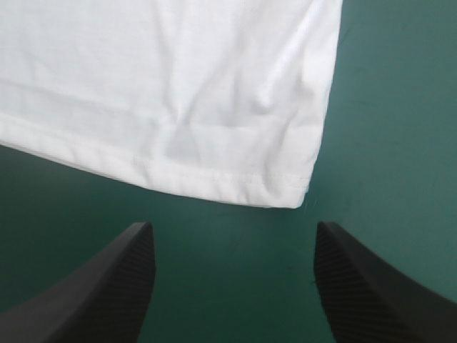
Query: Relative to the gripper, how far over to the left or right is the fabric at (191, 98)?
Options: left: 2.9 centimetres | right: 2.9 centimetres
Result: left: 2.9 centimetres
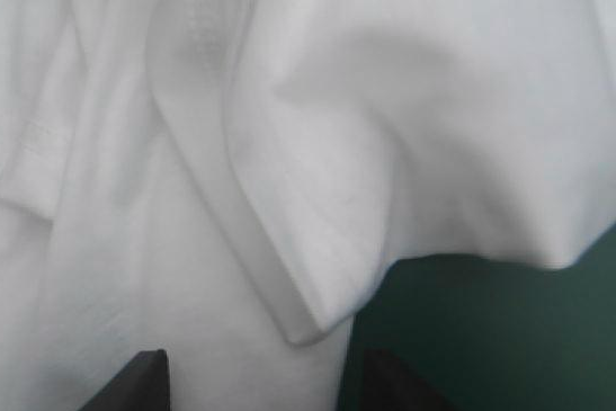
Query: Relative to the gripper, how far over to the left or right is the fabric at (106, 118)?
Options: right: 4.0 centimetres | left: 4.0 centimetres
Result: left: 4.0 centimetres
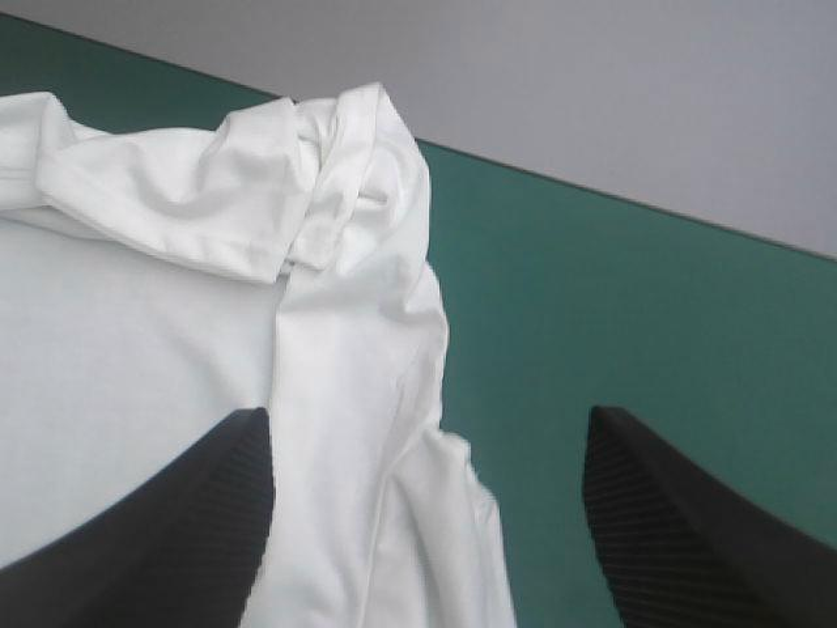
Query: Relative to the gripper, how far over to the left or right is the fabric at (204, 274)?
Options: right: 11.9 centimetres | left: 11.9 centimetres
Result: left: 11.9 centimetres
